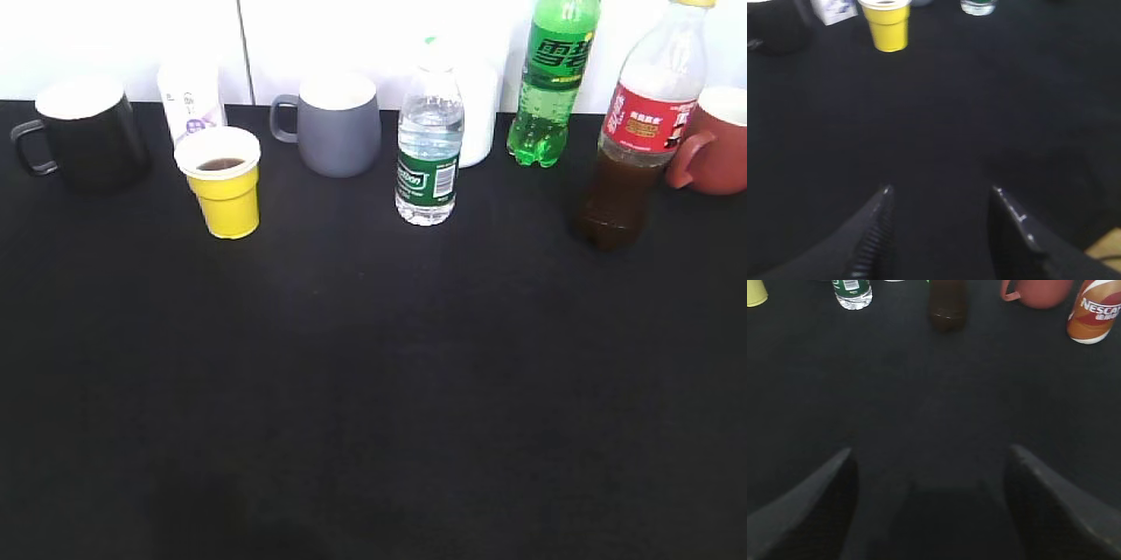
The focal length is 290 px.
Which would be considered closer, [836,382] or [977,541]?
[977,541]

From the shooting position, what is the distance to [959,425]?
0.960 ft

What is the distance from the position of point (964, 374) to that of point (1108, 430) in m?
0.16

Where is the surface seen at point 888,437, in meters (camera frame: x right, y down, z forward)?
(-0.047, 0.028, 0.290)

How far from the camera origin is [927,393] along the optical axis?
321 millimetres

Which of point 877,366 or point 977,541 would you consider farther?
point 877,366

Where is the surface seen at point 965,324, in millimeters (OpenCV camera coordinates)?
(40, -113, 385)

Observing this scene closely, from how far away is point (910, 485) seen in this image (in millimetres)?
258

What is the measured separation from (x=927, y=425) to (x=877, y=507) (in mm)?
93

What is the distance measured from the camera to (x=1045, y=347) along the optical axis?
351 millimetres

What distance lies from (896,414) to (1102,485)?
20.3 cm

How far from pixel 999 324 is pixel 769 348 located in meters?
0.31

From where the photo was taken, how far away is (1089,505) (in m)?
0.08

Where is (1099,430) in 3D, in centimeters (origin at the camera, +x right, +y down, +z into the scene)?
(15.8, 2.0, 28.0)

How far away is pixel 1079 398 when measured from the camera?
11.95 inches

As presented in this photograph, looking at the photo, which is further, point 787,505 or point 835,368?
point 835,368

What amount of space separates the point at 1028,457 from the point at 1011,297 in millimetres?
359

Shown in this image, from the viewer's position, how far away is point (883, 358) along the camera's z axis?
35.8 cm

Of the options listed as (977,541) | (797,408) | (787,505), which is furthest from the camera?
(797,408)

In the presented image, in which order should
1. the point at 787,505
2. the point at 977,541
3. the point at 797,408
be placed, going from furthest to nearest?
1. the point at 797,408
2. the point at 977,541
3. the point at 787,505

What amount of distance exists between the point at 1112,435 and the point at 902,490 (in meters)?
0.20

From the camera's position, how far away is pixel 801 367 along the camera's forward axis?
0.36m

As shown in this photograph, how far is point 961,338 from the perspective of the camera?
14.64 inches
